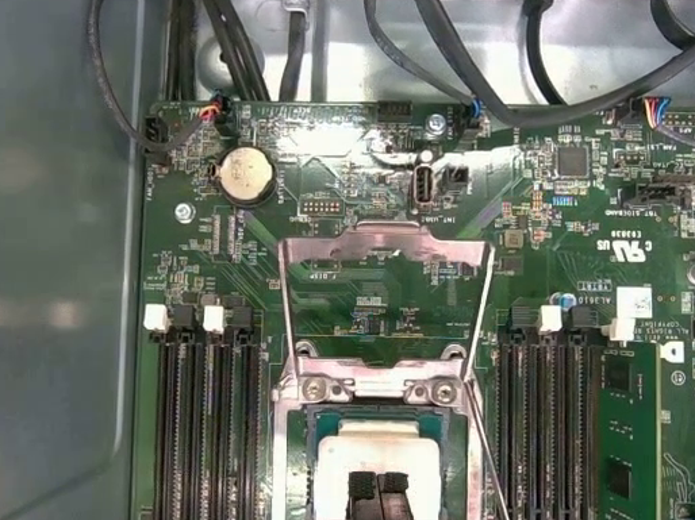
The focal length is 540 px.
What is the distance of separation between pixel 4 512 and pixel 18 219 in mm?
73

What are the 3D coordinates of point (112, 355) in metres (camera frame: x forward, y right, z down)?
(0.185, -0.082, 0.034)

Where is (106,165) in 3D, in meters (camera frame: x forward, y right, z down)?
(0.183, -0.082, -0.032)

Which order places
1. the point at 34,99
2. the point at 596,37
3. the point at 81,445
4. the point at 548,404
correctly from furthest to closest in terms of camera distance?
the point at 596,37 → the point at 548,404 → the point at 81,445 → the point at 34,99

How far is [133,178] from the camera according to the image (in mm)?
200

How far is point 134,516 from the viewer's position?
0.189 metres

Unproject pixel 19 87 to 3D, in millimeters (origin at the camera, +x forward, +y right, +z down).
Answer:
(136, -82, -43)

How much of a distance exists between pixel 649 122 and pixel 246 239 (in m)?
0.149

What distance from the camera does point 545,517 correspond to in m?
0.186

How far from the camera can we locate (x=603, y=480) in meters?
0.179

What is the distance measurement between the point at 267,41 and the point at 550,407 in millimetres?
185

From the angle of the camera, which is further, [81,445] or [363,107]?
[363,107]

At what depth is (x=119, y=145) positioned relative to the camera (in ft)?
0.628

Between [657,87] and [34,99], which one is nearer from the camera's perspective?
[34,99]

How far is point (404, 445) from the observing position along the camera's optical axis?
18.4 cm

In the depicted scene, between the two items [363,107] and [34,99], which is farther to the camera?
[363,107]

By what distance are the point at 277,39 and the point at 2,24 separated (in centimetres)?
12.0

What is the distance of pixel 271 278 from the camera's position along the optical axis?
0.200 metres

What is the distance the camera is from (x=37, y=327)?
0.142 meters

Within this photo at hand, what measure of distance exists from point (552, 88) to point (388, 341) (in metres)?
0.116

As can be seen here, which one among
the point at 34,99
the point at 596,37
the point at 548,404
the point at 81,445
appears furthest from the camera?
the point at 596,37

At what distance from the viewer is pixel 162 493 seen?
18.9 centimetres

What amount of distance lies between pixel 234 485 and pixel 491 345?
0.107 m
